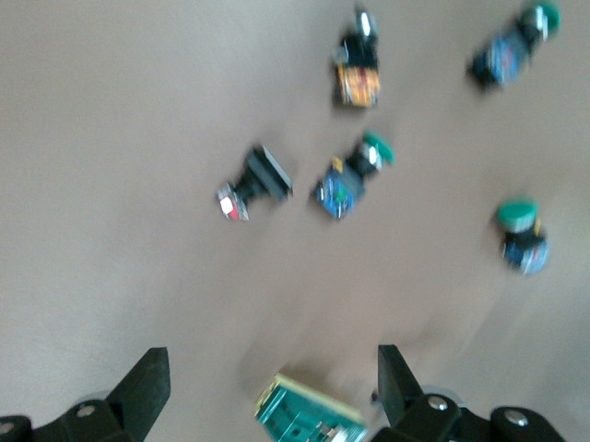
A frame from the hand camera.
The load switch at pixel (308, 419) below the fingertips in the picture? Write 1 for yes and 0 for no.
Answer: 1
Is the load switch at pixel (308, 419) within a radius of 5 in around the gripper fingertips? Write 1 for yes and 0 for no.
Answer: 0
